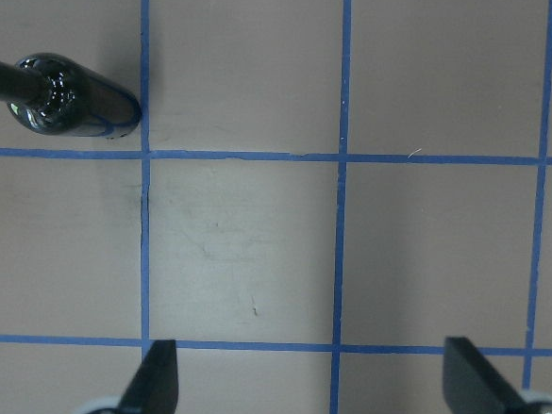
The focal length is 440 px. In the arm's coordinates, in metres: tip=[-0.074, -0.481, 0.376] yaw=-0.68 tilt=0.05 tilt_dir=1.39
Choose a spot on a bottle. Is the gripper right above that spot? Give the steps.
Bottle: pixel (56, 96)
Spot straight below the gripper: (291, 219)
Offset right in the picture ≈ -0.197 m
Offset up in the picture ≈ 0.126 m
Picture right, in the arm's axes = (cos(yaw), sin(yaw)) = (cos(-0.68), sin(-0.68)) = (0.778, -0.629)
Picture up, in the arm's axes = (-sin(yaw), cos(yaw)) = (0.629, 0.778)
Move = offset right × picture right + offset up × picture up = -0.197 × (0.778, -0.629) + 0.126 × (0.629, 0.778) = (-0.074, 0.222) m
Target = tip + move = (-0.074, -0.481) + (-0.074, 0.222) = (-0.148, -0.259) m
Length of the move = √((-0.074)² + 0.222²) = 0.234 m
Lined up (within 0.02 m)? 0.234 ≥ 0.02, so no
